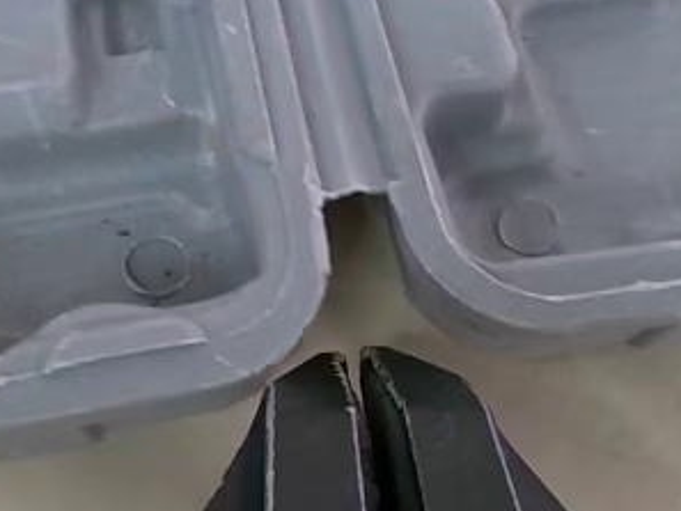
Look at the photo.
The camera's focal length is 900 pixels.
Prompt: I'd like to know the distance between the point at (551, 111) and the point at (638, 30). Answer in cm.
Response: I'd say 1.8 centimetres.

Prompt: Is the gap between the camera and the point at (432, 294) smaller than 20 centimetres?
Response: Yes

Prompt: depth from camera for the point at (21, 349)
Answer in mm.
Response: It's about 82 millimetres away.

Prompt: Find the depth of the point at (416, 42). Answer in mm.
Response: I'd say 104 millimetres.

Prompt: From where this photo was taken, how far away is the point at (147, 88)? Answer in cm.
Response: Roughly 10.4 centimetres from the viewpoint.

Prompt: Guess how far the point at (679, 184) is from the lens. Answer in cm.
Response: Maybe 11.1 centimetres.

